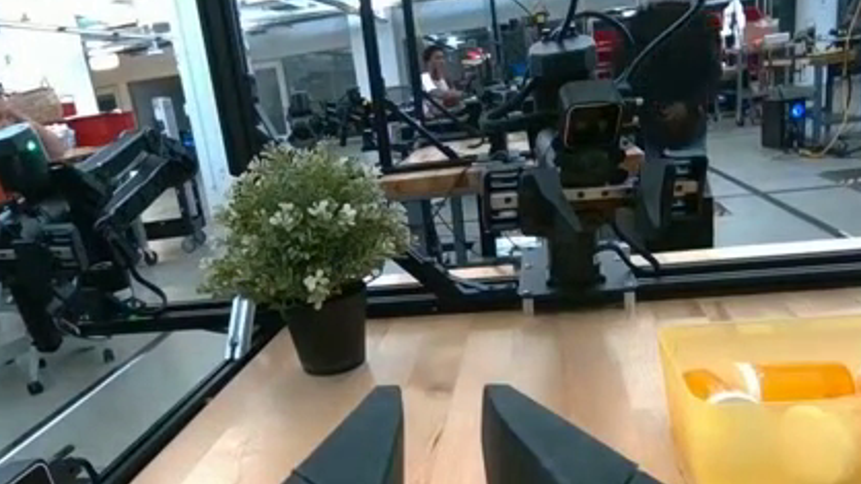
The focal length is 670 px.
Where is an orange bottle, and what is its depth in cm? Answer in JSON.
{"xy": [789, 382], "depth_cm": 44.2}
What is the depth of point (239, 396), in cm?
62.0
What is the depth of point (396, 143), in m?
3.119
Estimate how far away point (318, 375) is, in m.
0.652
